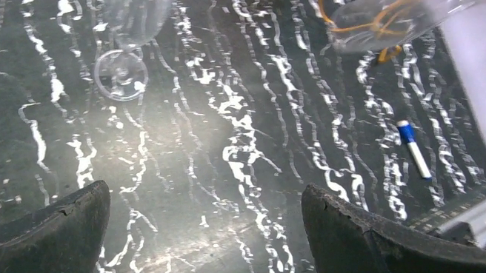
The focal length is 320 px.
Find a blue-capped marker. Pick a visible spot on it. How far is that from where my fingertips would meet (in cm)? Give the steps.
Where the fingertips would meet: pixel (204, 187), depth: about 14.9 cm
Blue-capped marker: pixel (406, 132), depth: about 54.7 cm
Forward = object depth - fingertip depth = 54.7 - 14.9 = 39.8 cm
Right of the fingertips: about 34.1 cm
Down from the fingertips: about -4.8 cm
Total distance = sqrt(forward^2 + right^2 + down^2) = sqrt(39.8^2 + 34.1^2 + (-4.8)^2) = 52.6 cm
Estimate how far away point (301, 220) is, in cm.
46.4
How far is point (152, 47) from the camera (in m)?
0.430
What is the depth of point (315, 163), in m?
0.487
